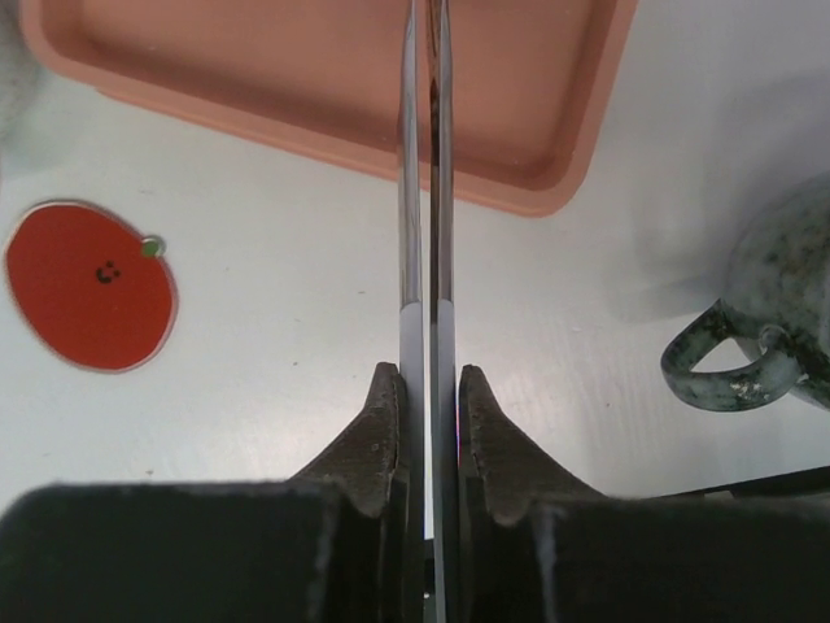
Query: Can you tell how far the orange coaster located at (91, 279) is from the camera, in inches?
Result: 10.7 in
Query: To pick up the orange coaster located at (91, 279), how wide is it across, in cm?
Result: 8.8 cm
